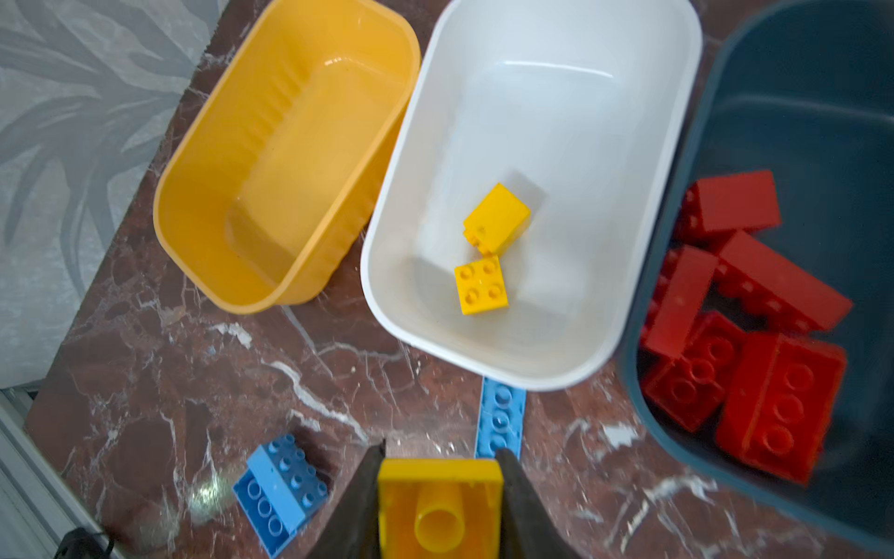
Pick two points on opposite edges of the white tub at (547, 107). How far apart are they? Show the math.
Actual span ≈ 16.2 cm
Opposite edges: (400, 135), (656, 209)
Span in pixels = sqrt((656 - 400)^2 + (209 - 135)^2) = 266 px
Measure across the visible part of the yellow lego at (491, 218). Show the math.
Actual span ≈ 3.5 cm
Opposite edges: (478, 206), (514, 239)
Span in pixels = sqrt((514 - 478)^2 + (239 - 206)^2) = 49 px
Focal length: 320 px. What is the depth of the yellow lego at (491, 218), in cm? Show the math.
Depth = focal length * actual span / span in pixels = 320 * 3.5 / 49 = 22.9 cm
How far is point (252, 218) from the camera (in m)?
0.318
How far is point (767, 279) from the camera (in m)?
0.181
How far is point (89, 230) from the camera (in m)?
0.409
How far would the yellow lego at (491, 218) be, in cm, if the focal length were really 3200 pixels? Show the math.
Depth = focal length * actual span / span in pixels = 3200 * 3.5 / 49 = 228.6 cm
